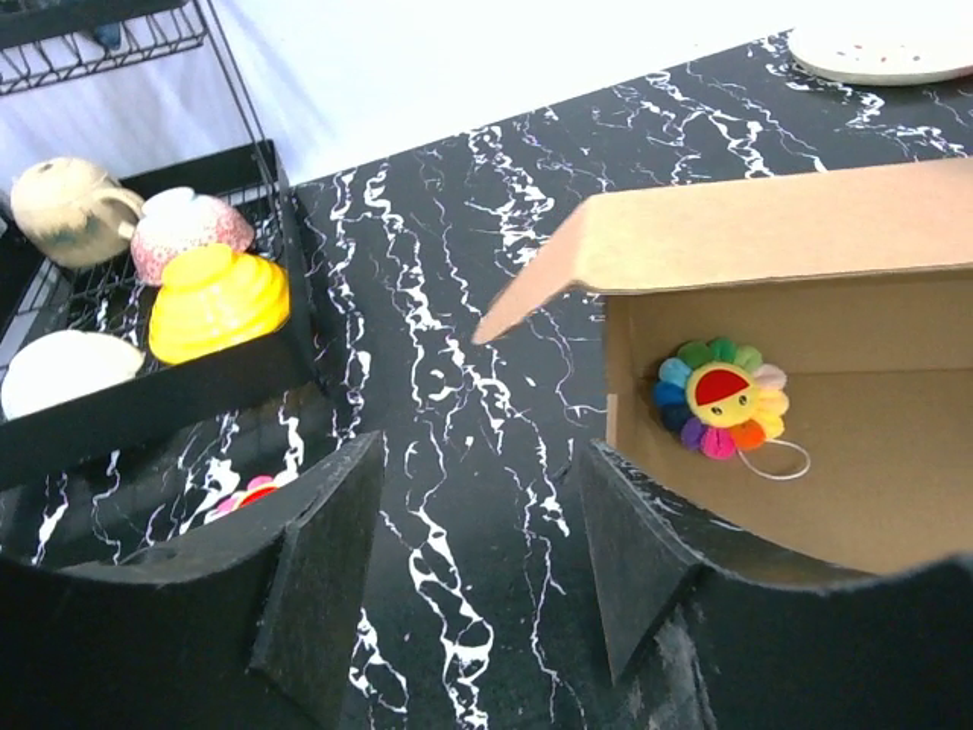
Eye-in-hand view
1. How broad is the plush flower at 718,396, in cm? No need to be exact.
7 cm
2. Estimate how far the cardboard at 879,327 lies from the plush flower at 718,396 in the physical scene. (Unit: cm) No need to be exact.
9 cm
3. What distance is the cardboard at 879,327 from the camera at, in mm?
321 mm
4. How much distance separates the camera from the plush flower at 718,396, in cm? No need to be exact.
33 cm
